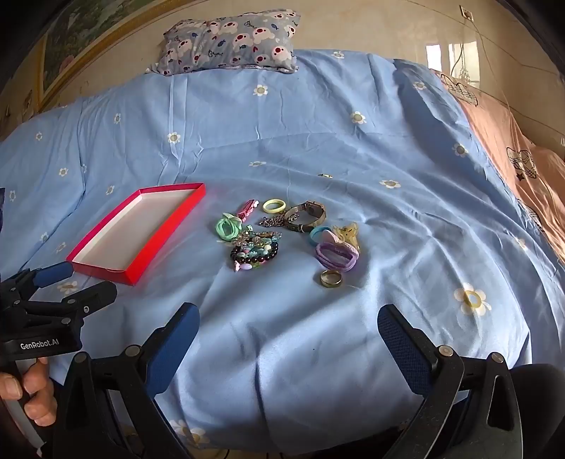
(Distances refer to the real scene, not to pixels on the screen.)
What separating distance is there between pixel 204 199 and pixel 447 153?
63.6 cm

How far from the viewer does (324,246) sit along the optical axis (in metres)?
0.247

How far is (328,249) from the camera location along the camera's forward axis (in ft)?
0.808

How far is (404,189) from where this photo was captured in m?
0.380

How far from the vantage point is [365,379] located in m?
0.139

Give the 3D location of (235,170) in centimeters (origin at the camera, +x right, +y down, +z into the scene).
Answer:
(-13.1, -18.5, 52.8)

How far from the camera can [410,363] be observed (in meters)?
0.068

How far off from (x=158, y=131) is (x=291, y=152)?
468mm

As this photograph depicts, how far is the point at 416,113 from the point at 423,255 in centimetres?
56.5

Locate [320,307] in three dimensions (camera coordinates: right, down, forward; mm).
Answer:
(30, 58, 188)

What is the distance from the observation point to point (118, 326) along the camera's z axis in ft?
0.577

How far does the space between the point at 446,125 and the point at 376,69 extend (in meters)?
0.326

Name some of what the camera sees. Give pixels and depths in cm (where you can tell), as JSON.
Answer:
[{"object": "gold ring", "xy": [331, 278]}, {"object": "patterned pillow", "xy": [230, 41]}, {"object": "yellow ring", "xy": [274, 206]}, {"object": "watch", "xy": [309, 212], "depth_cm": 34.3}, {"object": "shallow red box", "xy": [102, 272], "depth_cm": 23.5}, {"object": "pink quilt", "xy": [523, 159]}]

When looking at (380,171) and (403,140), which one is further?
(403,140)

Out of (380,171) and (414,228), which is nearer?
(414,228)

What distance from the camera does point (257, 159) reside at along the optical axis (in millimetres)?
569

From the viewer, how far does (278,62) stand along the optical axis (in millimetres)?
533
